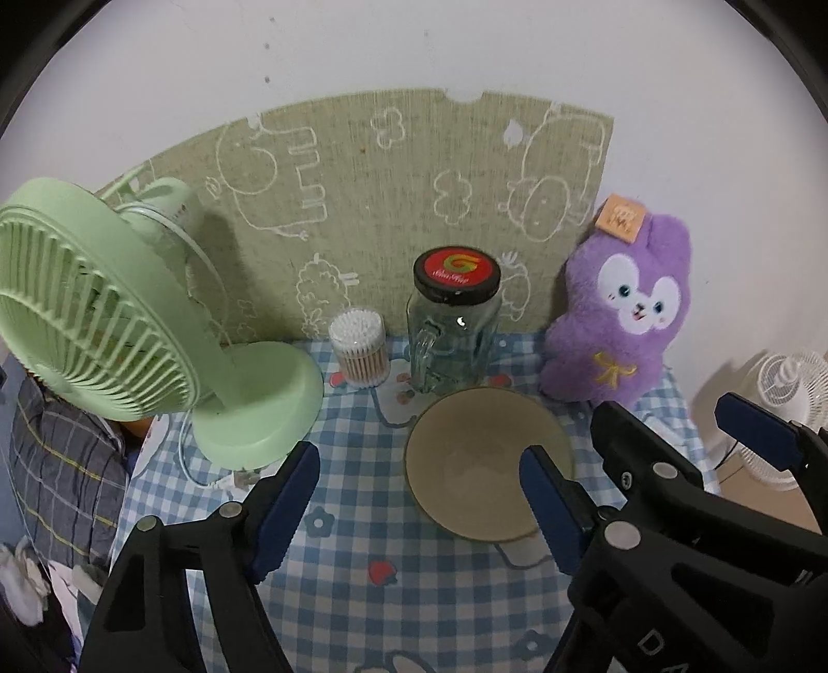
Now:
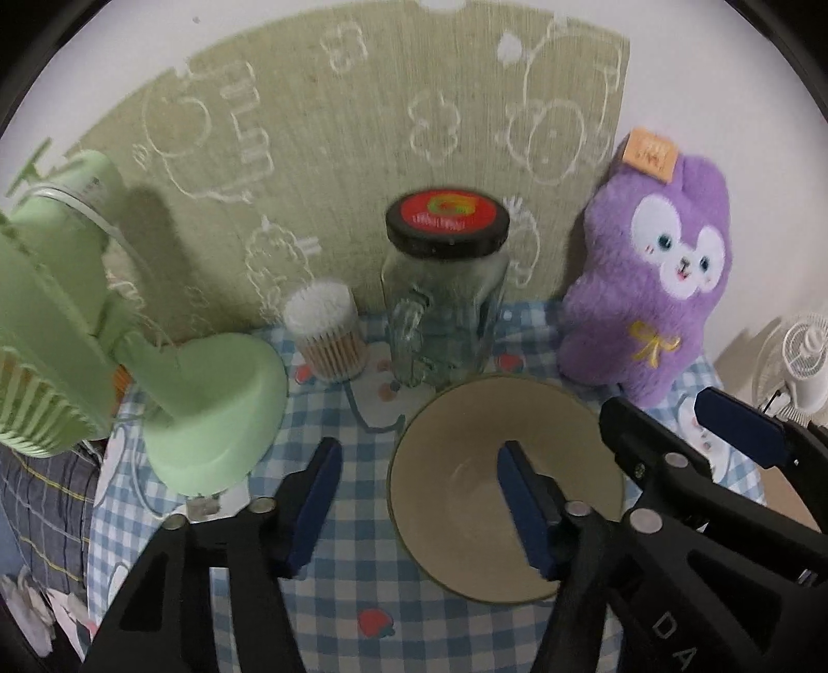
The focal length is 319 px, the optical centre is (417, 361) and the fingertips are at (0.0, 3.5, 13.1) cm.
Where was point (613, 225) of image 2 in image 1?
[585, 277]
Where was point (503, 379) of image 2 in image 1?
[491, 389]
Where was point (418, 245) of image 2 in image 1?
[435, 293]
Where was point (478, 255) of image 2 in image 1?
[476, 302]
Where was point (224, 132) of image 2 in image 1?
[288, 181]
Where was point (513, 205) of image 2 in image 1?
[509, 258]
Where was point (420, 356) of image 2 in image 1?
[431, 371]
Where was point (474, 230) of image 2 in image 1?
[475, 283]
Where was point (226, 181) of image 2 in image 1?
[286, 220]
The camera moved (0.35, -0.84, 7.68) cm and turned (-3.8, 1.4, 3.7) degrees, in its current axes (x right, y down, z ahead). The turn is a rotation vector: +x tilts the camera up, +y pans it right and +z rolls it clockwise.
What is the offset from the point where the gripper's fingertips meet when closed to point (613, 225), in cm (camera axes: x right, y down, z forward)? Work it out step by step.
Match in image 1: (585, 277)
Lens distortion: too large to triangulate
Estimated depth ≈ 18.1 cm
Right of the camera ≈ 14.0 cm
Down from the camera ≈ -9.7 cm
From the fingertips = (right, down, depth) − fingertips = (14.0, -9.7, 18.1) − (0.0, 3.5, 13.1) = (14.0, -13.2, 5.0) cm
Would closing now pinch that exact spot? no
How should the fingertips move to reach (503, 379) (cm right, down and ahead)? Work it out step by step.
Match in image 1: (491, 389)
Lens distortion: too large to triangulate
Estimated depth ≈ 18.2 cm
Right of the camera = (x − centre x) × depth / focal length = (503 − 417) × 18.2 / 319 = 4.9 cm
Down from the camera = (y − centre y) × depth / focal length = (379 − 361) × 18.2 / 319 = 1.0 cm
From the fingertips = (right, down, depth) − fingertips = (4.9, 1.0, 18.2) − (0.0, 3.5, 13.1) = (4.9, -2.5, 5.1) cm
Would closing now pinch that exact spot? no
